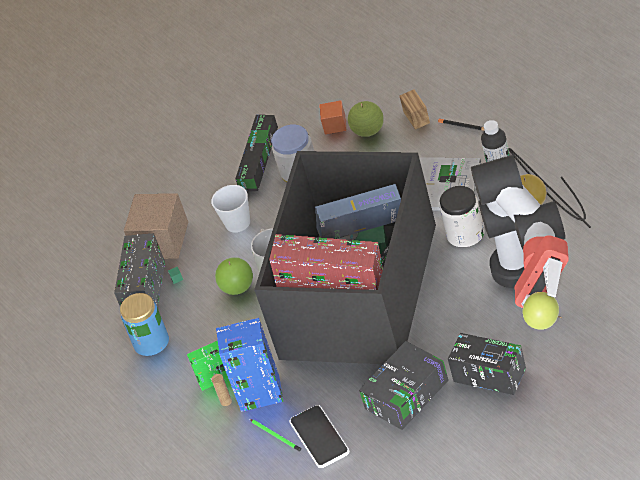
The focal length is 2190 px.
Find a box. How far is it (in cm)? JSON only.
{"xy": [404, 385], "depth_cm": 427.7}
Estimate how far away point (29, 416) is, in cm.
451.1
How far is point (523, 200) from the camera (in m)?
4.269
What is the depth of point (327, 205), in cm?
440.1
